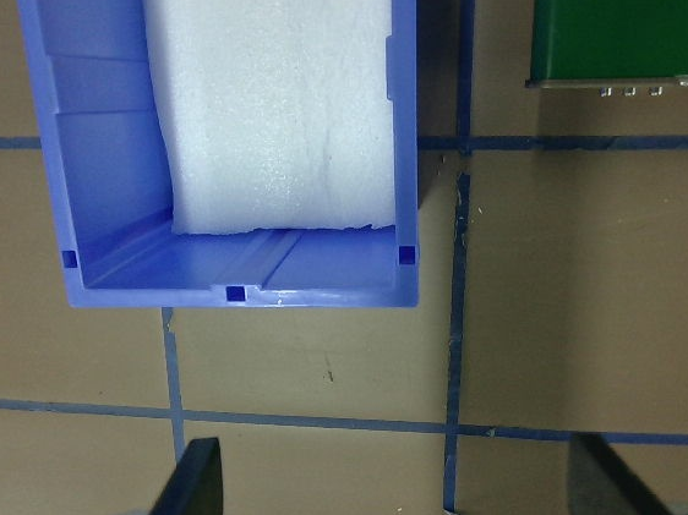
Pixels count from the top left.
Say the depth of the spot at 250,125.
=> Looks like 394 mm.
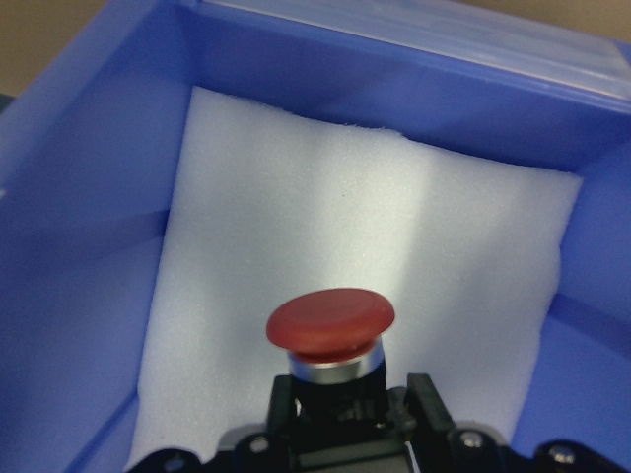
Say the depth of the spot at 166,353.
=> Looks like 204 mm.
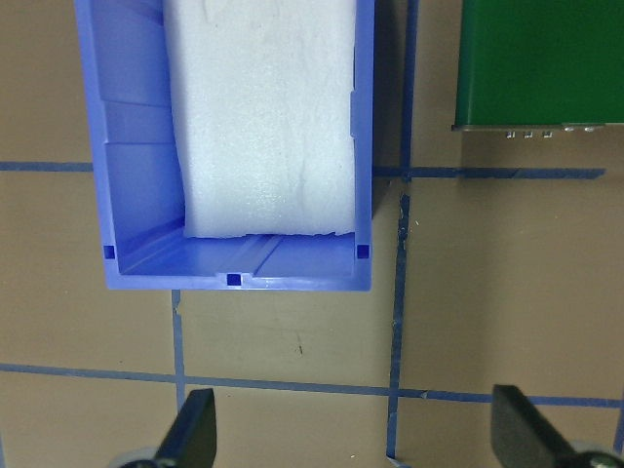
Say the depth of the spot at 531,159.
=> Looks like 426 mm.
